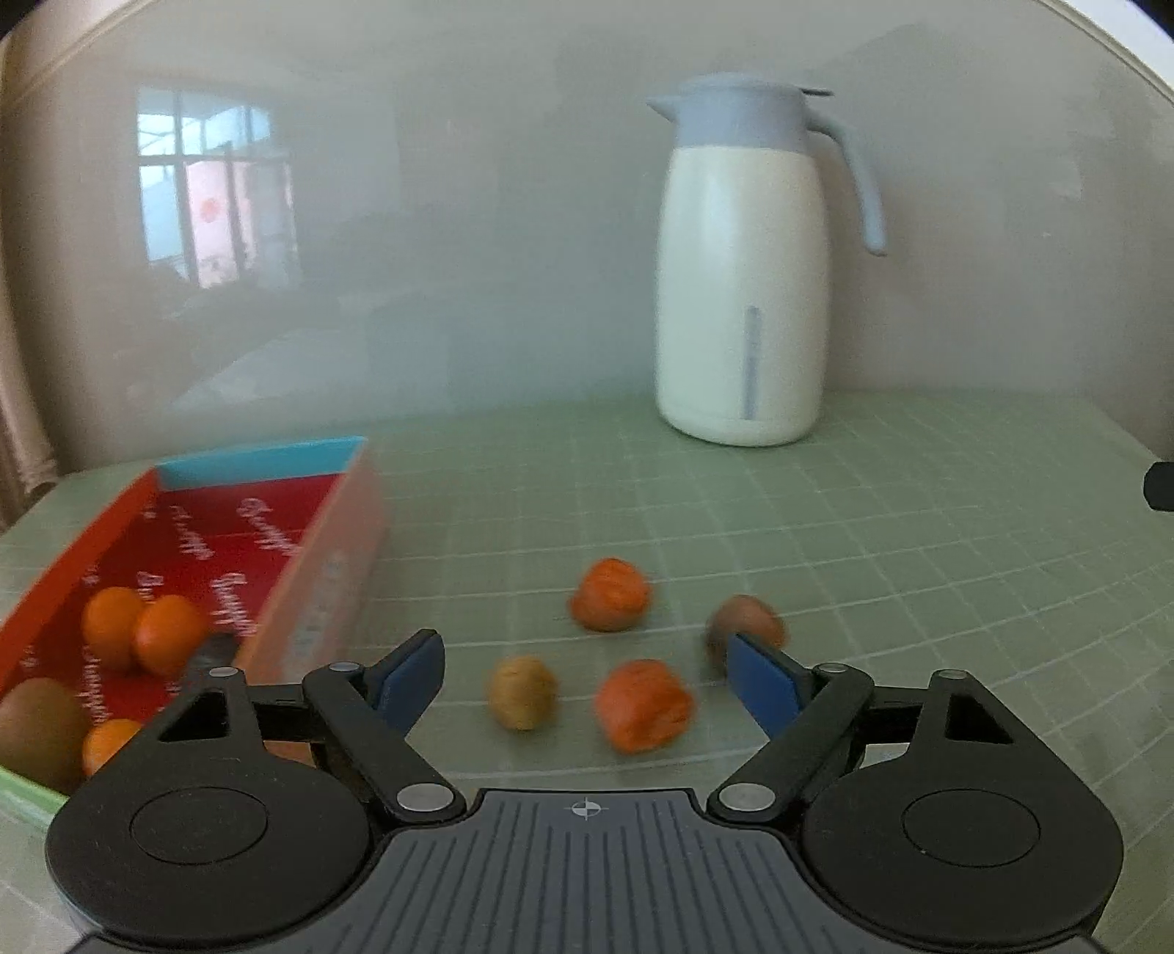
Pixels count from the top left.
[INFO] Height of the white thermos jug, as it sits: 25.3 cm
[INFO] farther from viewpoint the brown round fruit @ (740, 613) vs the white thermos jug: the white thermos jug
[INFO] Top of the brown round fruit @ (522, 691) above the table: 2.5 cm
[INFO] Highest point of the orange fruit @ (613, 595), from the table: 2.4 cm
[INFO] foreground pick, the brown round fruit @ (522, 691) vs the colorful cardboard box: the brown round fruit
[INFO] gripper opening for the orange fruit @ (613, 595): 3.1 cm
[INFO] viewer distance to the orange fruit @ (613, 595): 23.1 cm
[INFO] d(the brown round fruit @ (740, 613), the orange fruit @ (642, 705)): 5.7 cm
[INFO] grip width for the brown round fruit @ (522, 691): 2.5 cm
